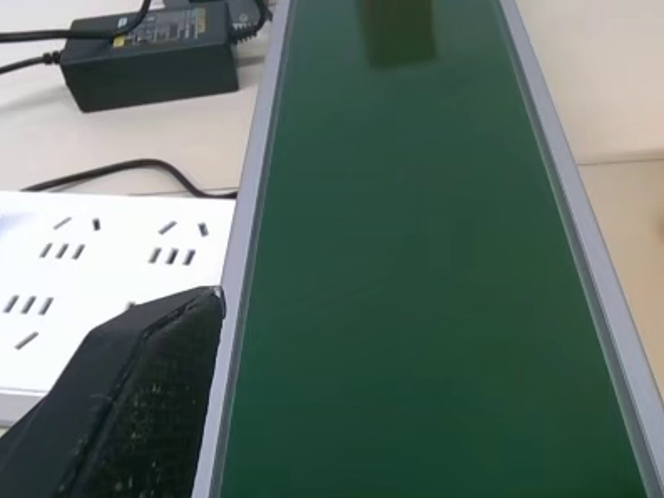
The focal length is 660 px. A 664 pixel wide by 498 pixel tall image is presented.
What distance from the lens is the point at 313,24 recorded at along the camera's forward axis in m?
0.258

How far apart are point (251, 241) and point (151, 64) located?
0.224m

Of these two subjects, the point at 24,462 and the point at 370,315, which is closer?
the point at 24,462

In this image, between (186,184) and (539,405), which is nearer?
(539,405)

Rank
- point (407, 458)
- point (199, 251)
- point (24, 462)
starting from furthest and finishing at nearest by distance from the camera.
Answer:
point (199, 251)
point (407, 458)
point (24, 462)

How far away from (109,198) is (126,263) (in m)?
0.041

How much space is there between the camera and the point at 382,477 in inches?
4.55

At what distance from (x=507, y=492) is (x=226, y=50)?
0.297 metres

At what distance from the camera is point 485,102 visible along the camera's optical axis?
20.4 centimetres

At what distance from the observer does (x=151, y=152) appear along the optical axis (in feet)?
1.124

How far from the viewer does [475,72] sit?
0.717 ft

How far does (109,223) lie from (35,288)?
3.6cm

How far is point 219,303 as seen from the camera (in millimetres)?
104

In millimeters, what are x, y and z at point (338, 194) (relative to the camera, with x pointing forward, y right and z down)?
(180, 2, -15)

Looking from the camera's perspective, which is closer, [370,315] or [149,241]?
[370,315]

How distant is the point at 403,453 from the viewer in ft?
0.391

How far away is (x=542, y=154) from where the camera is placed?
0.185 meters

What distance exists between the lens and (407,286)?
0.150m

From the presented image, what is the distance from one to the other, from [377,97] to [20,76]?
284 mm

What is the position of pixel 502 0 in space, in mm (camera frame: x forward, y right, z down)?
(250, 66, -97)

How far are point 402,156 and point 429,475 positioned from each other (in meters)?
0.100

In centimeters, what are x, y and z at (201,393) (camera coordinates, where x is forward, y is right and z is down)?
(9.3, -1.8, 2.0)

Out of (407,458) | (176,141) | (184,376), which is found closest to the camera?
(184,376)
